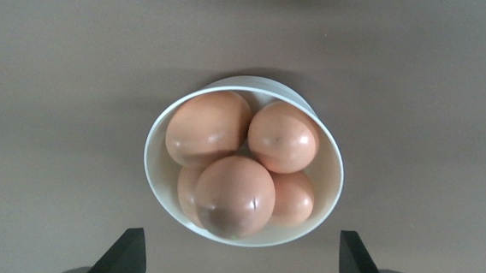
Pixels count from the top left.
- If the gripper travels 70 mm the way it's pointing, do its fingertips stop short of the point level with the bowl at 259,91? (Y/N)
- N.
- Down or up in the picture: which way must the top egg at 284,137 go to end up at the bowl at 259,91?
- Up.
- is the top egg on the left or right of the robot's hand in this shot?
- Right.
